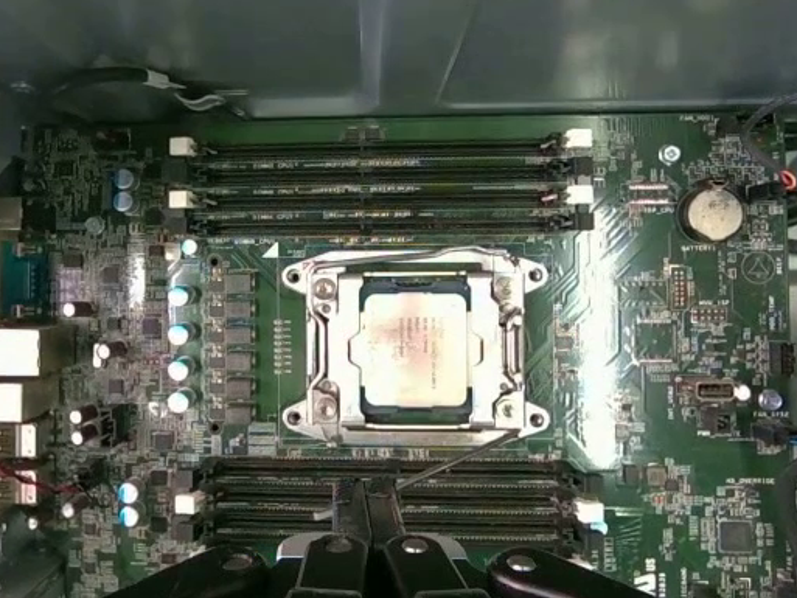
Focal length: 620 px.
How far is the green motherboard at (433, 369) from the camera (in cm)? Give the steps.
Real span ≈ 28.2 cm
Opposite edges: (67, 369), (791, 369)
Span in pixels = 791 - 67 = 724 px
Distance from the camera = focal length · real span / span in pixels = 620 · 28.2 / 724 = 24.1 cm
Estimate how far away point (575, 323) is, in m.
0.238
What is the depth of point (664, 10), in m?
0.151
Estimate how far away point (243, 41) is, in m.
0.171
